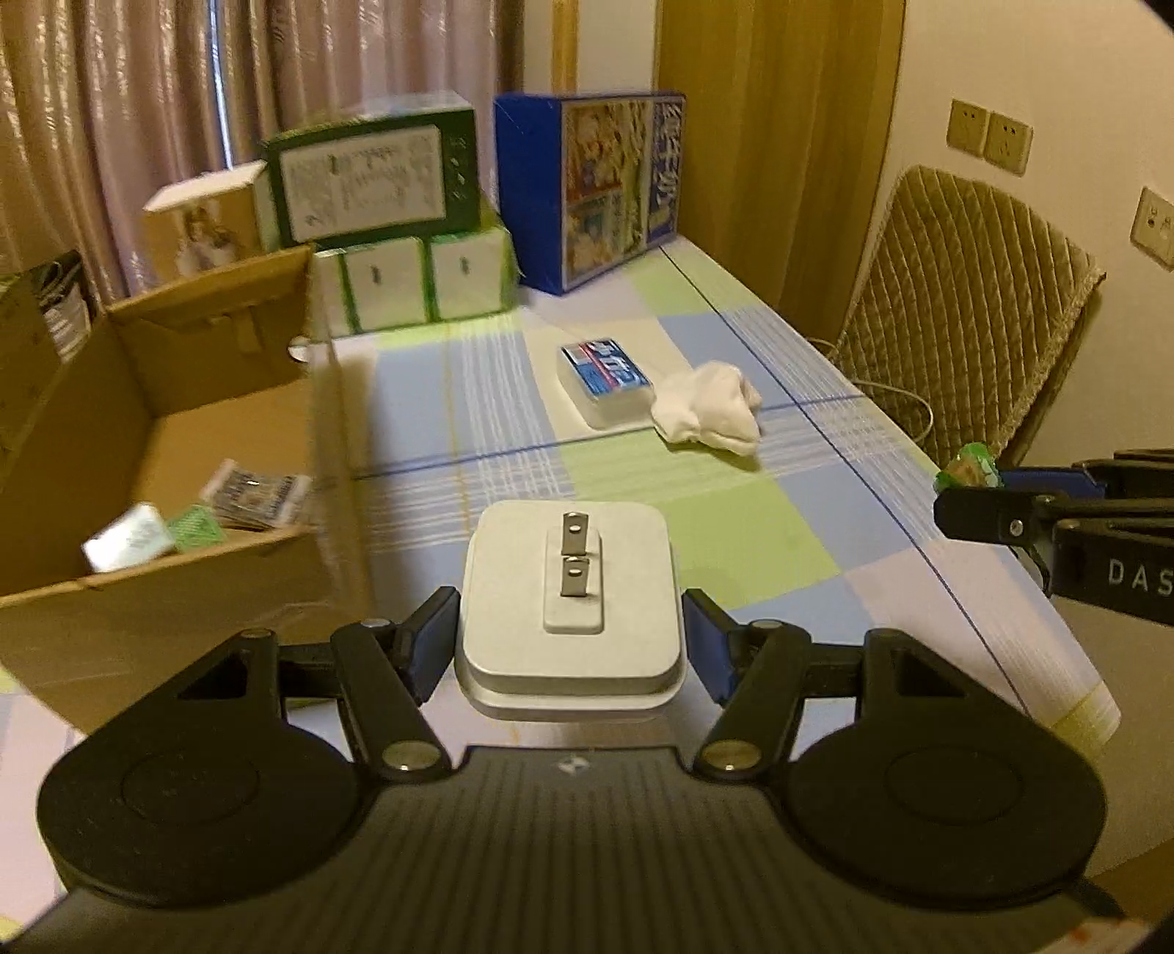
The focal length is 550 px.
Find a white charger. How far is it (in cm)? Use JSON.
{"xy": [569, 594], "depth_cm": 13.2}
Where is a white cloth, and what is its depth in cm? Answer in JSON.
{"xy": [706, 405], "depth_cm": 38.6}
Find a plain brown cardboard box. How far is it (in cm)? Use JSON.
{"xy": [189, 379], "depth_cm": 41.4}
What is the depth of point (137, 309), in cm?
34.9
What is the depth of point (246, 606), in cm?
18.4
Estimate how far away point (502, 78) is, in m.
1.21
